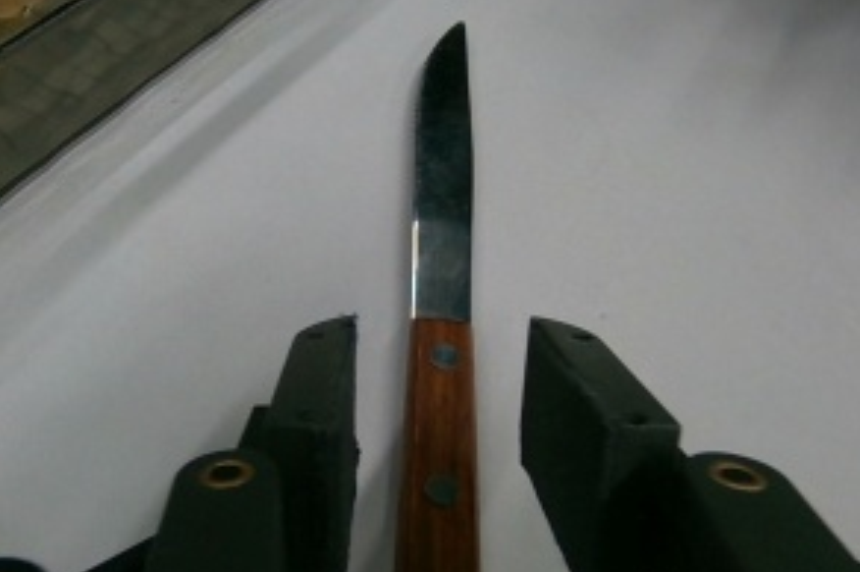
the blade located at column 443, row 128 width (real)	1.3 cm
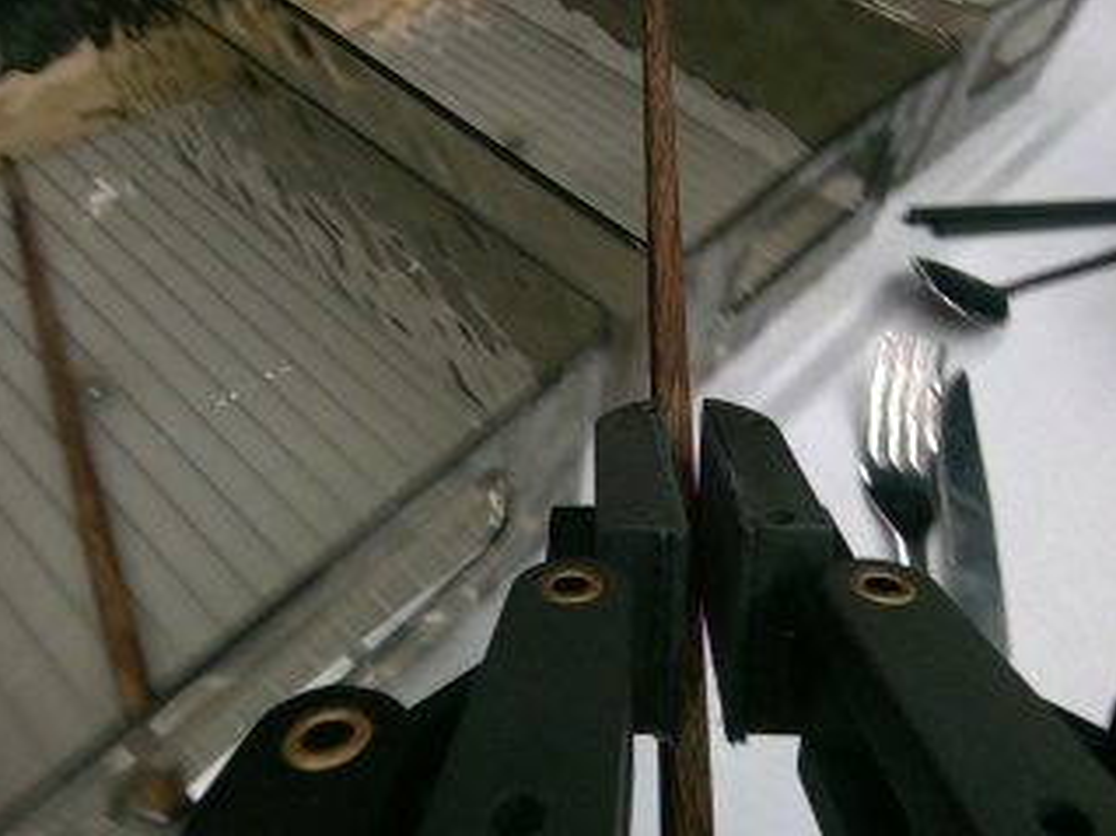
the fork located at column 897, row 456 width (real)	2.3 cm
